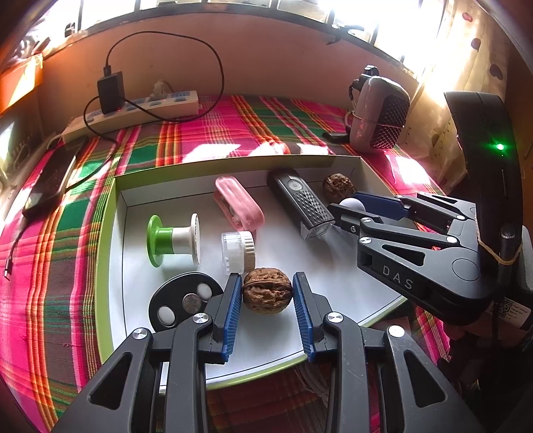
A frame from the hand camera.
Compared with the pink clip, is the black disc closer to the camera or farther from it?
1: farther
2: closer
2: closer
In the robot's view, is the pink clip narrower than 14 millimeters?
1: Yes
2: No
2: No
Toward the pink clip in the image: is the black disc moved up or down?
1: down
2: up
2: up
